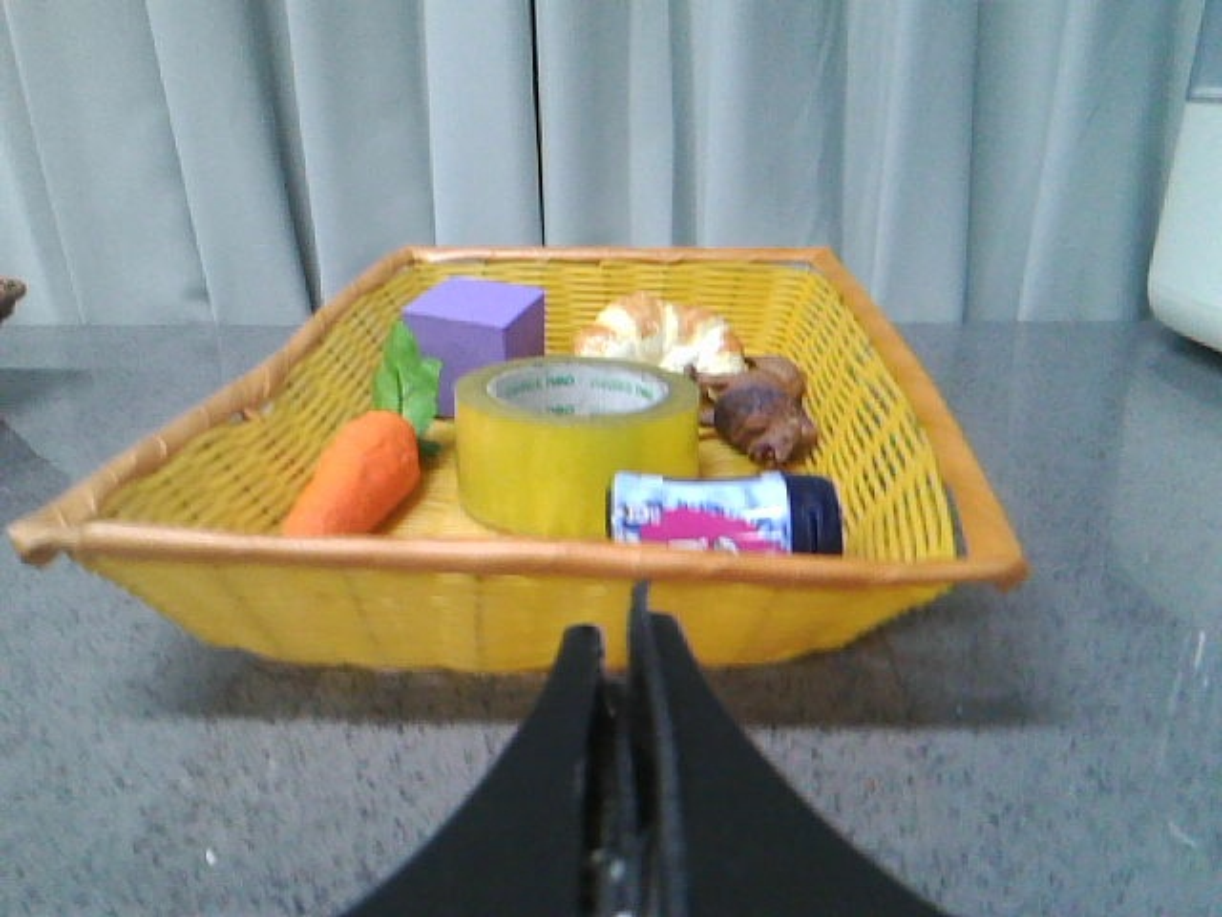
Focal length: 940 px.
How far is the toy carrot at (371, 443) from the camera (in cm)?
40.6
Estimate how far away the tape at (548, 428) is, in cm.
40.3
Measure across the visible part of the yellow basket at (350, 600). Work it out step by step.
Actual size ≈ 29.0 cm
Edges: (115, 459), (974, 459)
Size in pixels = 974 - 115 = 859 px
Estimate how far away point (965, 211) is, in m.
0.725
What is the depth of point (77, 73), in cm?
73.0
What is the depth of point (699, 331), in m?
0.518
